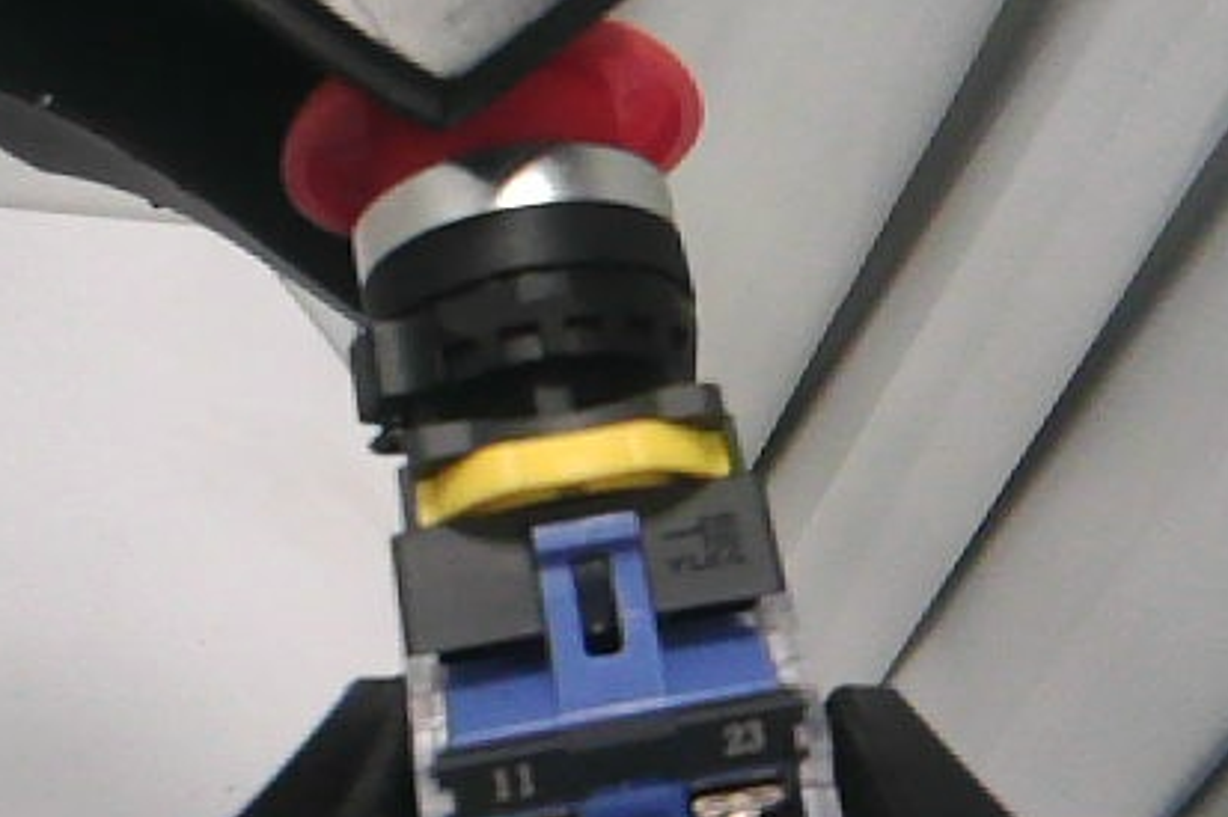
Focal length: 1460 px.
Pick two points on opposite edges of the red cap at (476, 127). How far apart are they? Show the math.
Actual size ≈ 3.7 cm
Opposite edges: (284, 165), (696, 84)
Size in pixels = √((696 − 284)² + (165 − 84)²) = 420 px
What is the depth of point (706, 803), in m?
0.103
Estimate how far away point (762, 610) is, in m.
0.108
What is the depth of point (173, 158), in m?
0.174
